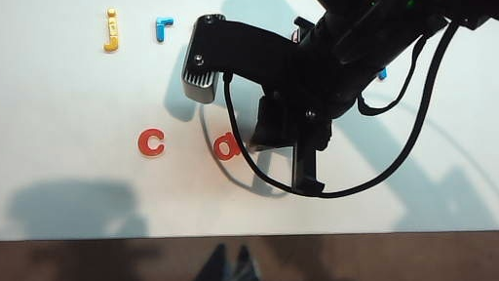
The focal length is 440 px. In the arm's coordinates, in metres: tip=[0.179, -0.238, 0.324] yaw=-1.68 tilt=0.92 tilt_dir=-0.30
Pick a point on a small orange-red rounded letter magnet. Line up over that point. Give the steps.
Small orange-red rounded letter magnet: at (145, 149)
Spot straight below the gripper: (151, 262)
Error right in the picture ≈ -0.029 m
Error up in the picture ≈ 0.092 m
Picture right, in the arm's axes = (cos(yaw), sin(yaw)) = (cos(-1.68), sin(-1.68)) = (-0.109, -0.994)
Picture up, in the arm's axes = (-sin(yaw), cos(yaw)) = (0.994, -0.109)
Move = error right * picture right + error up * picture up = -0.029 * (-0.109, -0.994) + 0.092 * (0.994, -0.109) = (0.095, 0.019) m
Goal = tip + move = (0.179, -0.238) + (0.095, 0.019) = (0.274, -0.219) m
Distance to move = sqrt(0.095^2 + 0.019^2) = 0.097 m
Lined up to begin with (within 0.02 m)? 0.097 >= 0.02, so no
